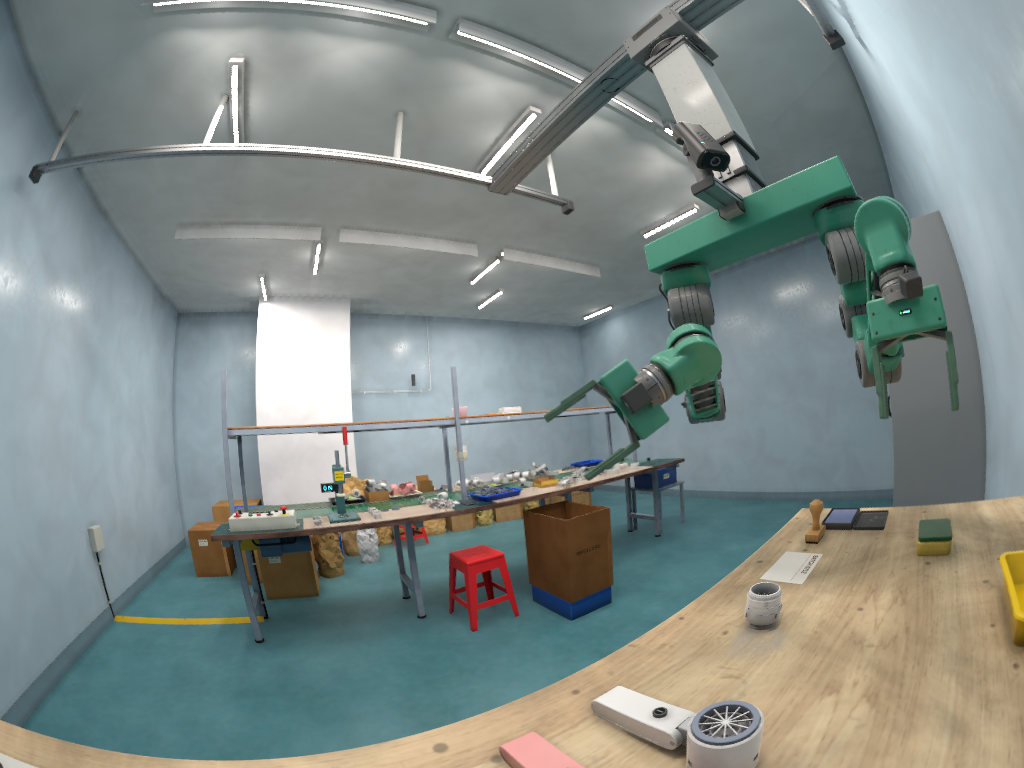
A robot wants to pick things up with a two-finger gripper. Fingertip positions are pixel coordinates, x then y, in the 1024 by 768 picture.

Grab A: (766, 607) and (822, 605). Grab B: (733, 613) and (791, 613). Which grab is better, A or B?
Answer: B

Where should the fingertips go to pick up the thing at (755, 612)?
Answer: [[739, 615], [786, 614]]

